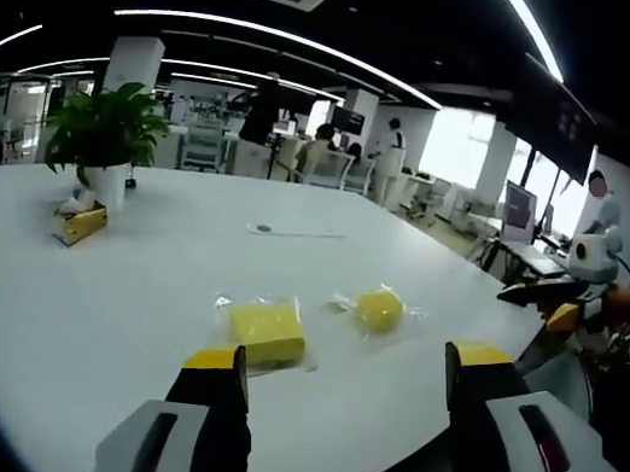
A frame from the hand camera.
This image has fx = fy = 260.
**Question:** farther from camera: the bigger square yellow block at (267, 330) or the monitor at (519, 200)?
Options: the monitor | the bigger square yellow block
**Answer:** the monitor

